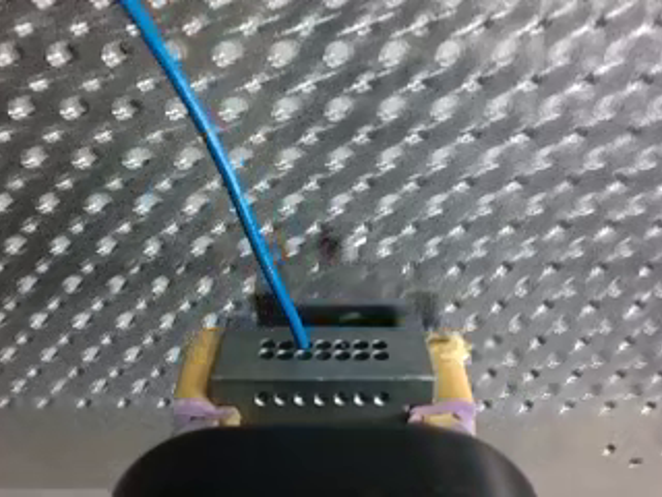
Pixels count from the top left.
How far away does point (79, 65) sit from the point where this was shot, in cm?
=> Depth: 22.9 cm.
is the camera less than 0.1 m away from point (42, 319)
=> No
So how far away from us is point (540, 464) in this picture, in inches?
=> Point (540, 464) sits about 13.1 in away.
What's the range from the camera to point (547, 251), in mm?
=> About 271 mm.
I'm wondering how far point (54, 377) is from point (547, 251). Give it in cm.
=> The distance is about 23.7 cm.
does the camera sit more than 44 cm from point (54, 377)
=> No
